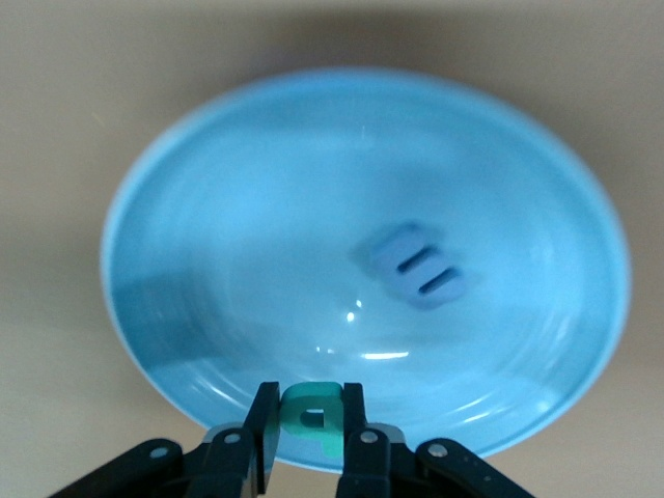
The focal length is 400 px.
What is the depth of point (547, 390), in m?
0.17
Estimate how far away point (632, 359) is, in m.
0.19
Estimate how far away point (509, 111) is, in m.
0.13
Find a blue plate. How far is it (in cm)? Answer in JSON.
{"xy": [260, 208], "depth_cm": 15.4}
